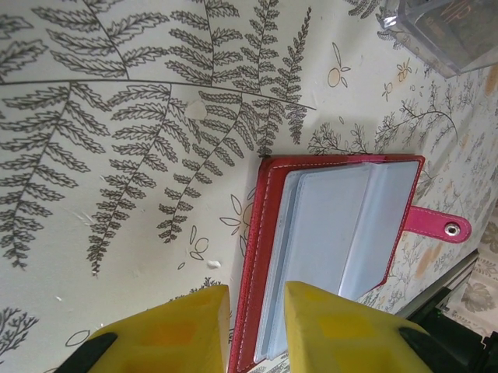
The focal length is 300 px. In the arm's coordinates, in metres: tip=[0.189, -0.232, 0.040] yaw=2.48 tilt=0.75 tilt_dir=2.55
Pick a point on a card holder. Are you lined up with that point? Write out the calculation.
Card holder: at (262, 234)
Spot straight below the gripper: (206, 259)
Error right in the image ≈ 0.022 m
Error up in the image ≈ 0.004 m
Image right, in the arm's axes = (cos(yaw), sin(yaw)) = (cos(2.48), sin(2.48)) = (-0.789, 0.614)
Image up, in the arm's axes = (-sin(yaw), cos(yaw)) = (-0.614, -0.789)
Move = error right * image right + error up * image up = 0.022 * (-0.789, 0.614) + 0.004 * (-0.614, -0.789) = (-0.020, 0.010) m
Target = tip + move = (0.189, -0.232) + (-0.020, 0.010) = (0.169, -0.222) m
Distance to move = sqrt((-0.020)^2 + 0.010^2) = 0.022 m
Lined up (within 0.02 m)? 0.022 >= 0.02, so no
